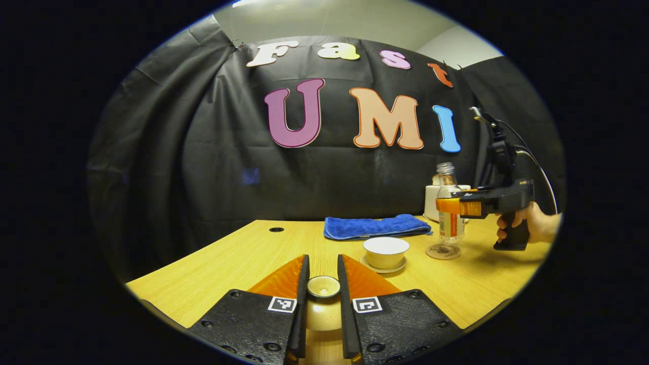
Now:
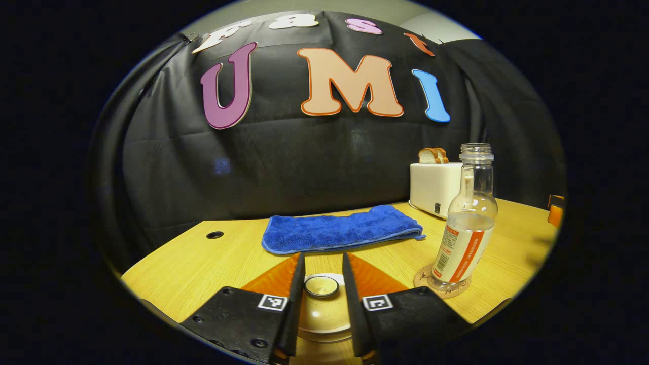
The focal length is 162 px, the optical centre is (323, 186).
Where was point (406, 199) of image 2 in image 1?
[421, 213]
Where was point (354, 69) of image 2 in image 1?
[390, 109]
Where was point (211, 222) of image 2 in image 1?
[265, 221]
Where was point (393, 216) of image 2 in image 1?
[412, 220]
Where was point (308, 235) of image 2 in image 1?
[359, 227]
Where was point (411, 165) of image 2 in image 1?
[426, 187]
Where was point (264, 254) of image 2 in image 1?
[327, 242]
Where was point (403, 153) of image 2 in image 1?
[421, 177]
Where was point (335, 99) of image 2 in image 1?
[376, 135]
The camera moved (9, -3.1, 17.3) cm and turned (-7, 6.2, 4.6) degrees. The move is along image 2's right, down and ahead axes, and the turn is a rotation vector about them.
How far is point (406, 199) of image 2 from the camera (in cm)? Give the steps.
In image 1: (421, 213)
Lens distortion: too large to triangulate
Depth ≈ 54.5 cm
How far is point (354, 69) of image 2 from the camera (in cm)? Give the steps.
In image 1: (390, 109)
Lens distortion: too large to triangulate
Depth ≈ 38.0 cm
